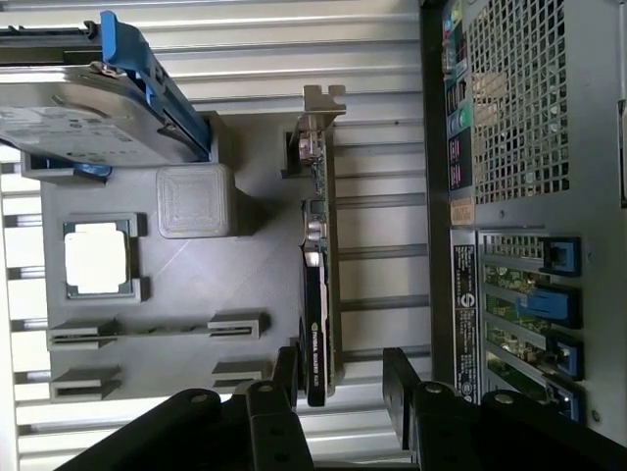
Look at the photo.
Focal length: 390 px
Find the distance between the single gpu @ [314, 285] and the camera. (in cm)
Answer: 21.4 centimeters.
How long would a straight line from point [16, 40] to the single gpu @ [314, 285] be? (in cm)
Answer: 16.3 centimeters.
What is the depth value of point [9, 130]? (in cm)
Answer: 19.1 centimeters.
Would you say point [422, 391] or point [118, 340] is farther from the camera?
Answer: Point [118, 340].
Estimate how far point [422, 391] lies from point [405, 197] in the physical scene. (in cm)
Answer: 20.1 centimeters.
